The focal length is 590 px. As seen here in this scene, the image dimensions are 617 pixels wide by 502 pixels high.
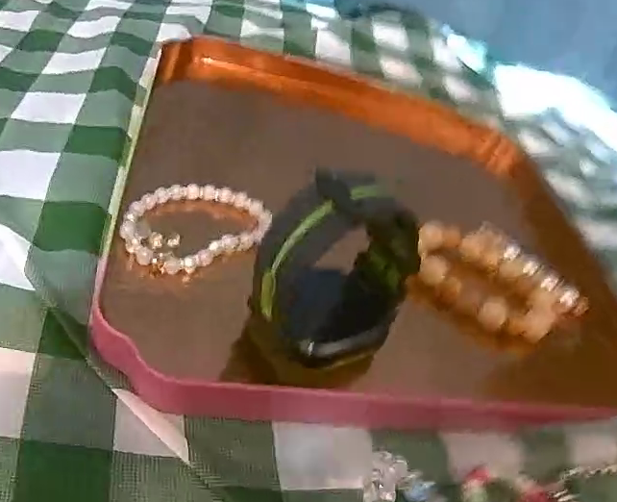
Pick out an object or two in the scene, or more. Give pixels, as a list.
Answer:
- tan bead bracelet (497, 288)
- white bead bracelet (198, 228)

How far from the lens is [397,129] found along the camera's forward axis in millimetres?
389

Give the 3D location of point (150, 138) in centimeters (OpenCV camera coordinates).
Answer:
(-7.8, -5.8, 28.5)

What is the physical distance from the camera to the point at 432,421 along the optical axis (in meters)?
0.19

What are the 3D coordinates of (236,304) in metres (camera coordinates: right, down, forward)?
(-0.026, 0.019, 0.218)

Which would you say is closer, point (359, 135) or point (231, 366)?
point (231, 366)

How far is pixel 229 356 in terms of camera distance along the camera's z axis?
19.8 centimetres

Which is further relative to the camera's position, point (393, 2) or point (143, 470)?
point (393, 2)

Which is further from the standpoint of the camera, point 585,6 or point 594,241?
point 585,6

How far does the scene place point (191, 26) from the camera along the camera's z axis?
39.6cm

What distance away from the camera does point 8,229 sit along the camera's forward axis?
201mm

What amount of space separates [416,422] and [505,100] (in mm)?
403

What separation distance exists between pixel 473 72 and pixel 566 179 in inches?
6.06

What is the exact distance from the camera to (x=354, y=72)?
44.5 cm

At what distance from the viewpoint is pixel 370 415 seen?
7.38 inches

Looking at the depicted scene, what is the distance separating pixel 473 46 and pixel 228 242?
1.412 ft

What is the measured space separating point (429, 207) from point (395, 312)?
12.0cm

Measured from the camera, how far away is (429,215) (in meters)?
0.32
